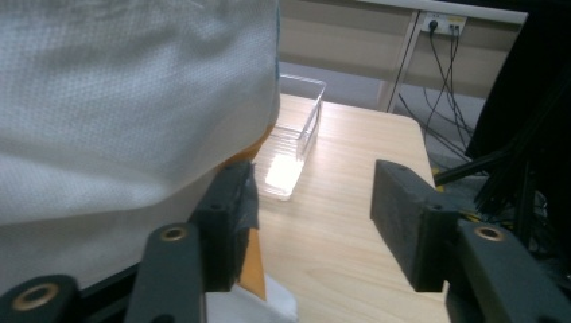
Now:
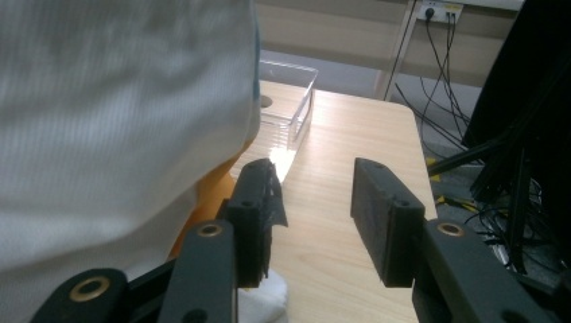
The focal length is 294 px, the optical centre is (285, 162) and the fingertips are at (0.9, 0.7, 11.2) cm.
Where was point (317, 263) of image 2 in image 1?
[325, 278]
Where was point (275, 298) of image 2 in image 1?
[287, 313]
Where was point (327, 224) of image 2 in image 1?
[336, 238]
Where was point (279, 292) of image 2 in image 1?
[289, 308]
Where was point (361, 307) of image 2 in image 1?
out of view
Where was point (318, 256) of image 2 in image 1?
[326, 271]
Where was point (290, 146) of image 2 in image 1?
[298, 158]
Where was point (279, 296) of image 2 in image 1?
[290, 312]
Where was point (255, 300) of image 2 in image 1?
[271, 312]
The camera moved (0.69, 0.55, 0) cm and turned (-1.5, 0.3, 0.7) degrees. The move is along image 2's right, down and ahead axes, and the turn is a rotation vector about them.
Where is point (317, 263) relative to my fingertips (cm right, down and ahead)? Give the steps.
Same point in image 1: (325, 278)
Lens distortion: small
Without the rotation = (325, 278) rotated by (1.5, -0.3, -0.7) degrees = (324, 269)
Shift in x = 324 - 317 = 7 px, too small to triangulate
Depth by eye ≈ 25.5 cm
Right of the camera = (x - centre x) · depth / focal length = (317 - 285) · 25.5 / 294 = 2.8 cm
Down from the camera = (y - centre y) · depth / focal length = (263 - 162) · 25.5 / 294 = 8.8 cm
From the fingertips = (right, down, depth) - fingertips = (2.8, 8.8, 25.5) - (0.9, 0.7, 11.2) = (1.9, 8.1, 14.3) cm
Between the fingers? no
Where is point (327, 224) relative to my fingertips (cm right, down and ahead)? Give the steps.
Same point in image 1: (336, 238)
Lens distortion: small
Without the rotation = (336, 238) rotated by (1.5, -0.3, -0.7) degrees = (335, 229)
Shift in x = 335 - 327 = 8 px, too small to triangulate
Depth by eye ≈ 28.9 cm
Right of the camera = (x - centre x) · depth / focal length = (327 - 285) · 28.9 / 294 = 4.1 cm
Down from the camera = (y - centre y) · depth / focal length = (224 - 162) · 28.9 / 294 = 6.1 cm
From the fingertips = (right, down, depth) - fingertips = (4.1, 6.1, 28.9) - (0.9, 0.7, 11.2) = (3.2, 5.4, 17.7) cm
Between the fingers? no
